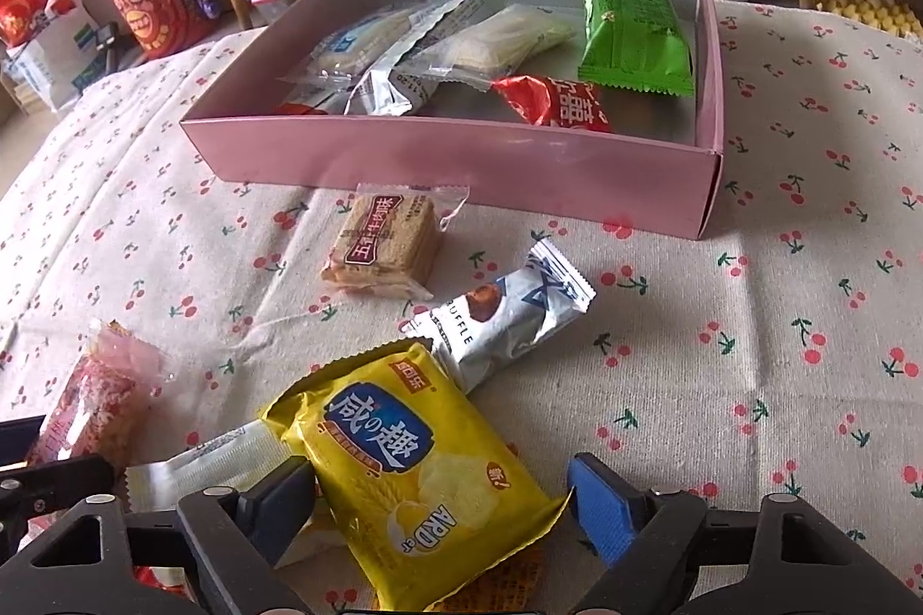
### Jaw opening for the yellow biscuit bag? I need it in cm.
Around 4.7 cm, I'd say.

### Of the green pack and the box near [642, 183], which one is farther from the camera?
The green pack lies farther out.

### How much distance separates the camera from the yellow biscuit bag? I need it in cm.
Around 12.8 cm.

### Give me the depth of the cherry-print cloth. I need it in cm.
I'd say 15.7 cm.

